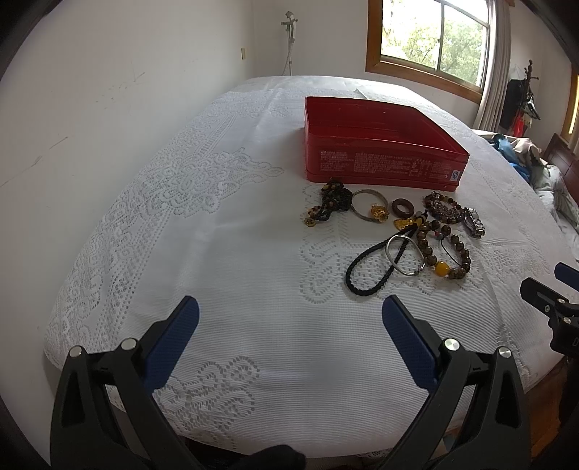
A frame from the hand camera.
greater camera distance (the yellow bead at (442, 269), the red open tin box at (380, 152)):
red open tin box
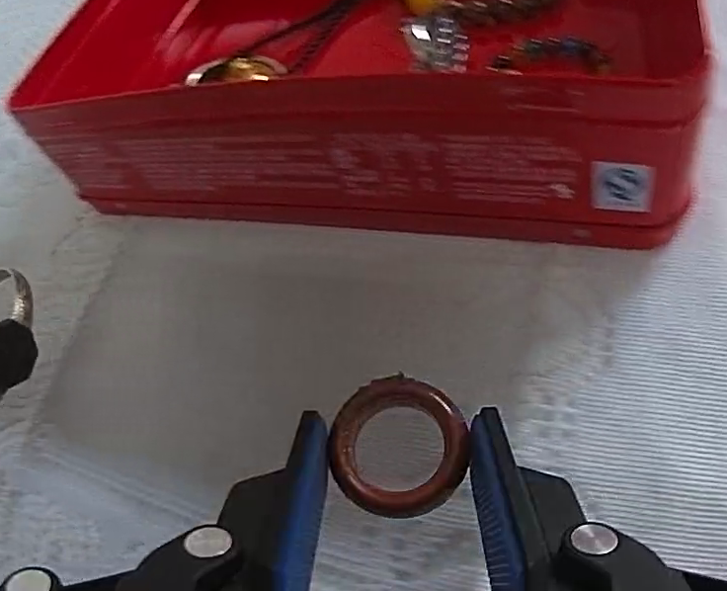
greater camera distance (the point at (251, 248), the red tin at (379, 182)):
point at (251, 248)
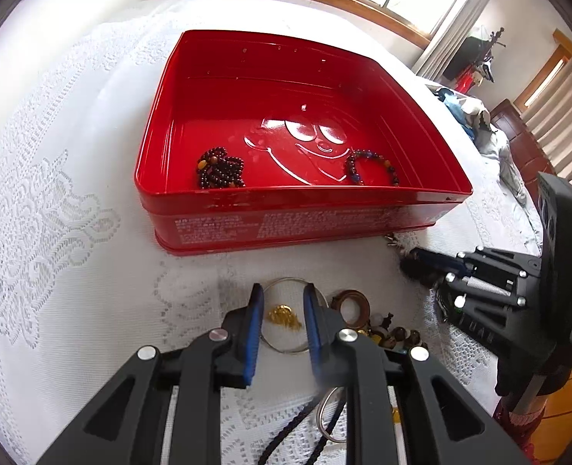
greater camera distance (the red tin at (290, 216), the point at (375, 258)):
point at (375, 258)
